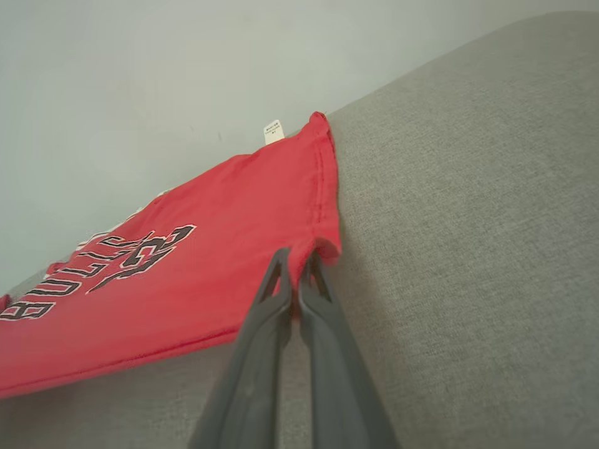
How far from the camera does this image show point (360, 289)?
17.5 cm

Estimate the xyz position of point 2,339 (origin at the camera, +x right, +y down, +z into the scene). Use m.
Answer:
(-0.239, 0.092, 0.234)

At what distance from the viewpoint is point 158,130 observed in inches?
21.62

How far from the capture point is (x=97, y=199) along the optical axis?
0.626 m

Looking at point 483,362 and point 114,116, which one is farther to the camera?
point 114,116

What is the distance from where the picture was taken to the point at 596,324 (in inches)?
4.53

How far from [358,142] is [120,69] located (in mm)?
424

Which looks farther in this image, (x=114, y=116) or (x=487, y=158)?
(x=114, y=116)

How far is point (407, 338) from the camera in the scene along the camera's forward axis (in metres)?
0.146

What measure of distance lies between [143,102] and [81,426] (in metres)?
0.480

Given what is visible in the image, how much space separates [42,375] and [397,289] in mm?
235

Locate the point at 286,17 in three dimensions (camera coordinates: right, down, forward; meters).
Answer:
(-0.018, -0.299, 0.459)

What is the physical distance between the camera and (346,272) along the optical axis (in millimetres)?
188

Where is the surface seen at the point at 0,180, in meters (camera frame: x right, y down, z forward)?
(-0.584, -0.086, 0.593)

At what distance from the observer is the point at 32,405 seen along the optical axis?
0.247m

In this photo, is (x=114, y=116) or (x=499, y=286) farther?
(x=114, y=116)

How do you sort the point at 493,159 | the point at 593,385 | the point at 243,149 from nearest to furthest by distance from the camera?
the point at 593,385, the point at 493,159, the point at 243,149

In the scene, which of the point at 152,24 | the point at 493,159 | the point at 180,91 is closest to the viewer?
the point at 493,159

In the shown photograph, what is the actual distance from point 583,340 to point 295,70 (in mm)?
499

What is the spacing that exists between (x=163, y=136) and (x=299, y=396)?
531mm

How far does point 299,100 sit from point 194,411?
481mm

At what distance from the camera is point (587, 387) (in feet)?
0.341

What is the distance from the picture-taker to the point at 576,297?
0.409ft
